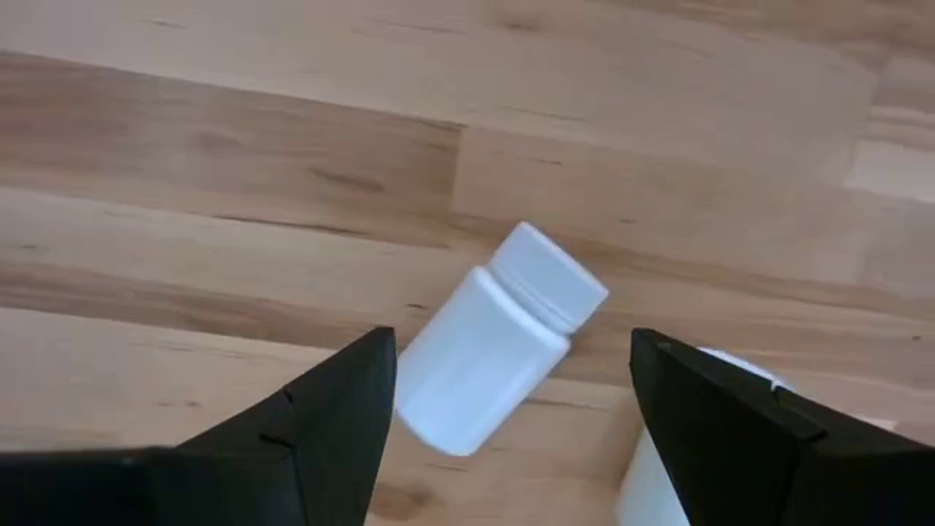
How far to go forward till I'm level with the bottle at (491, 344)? approximately 3.0 centimeters
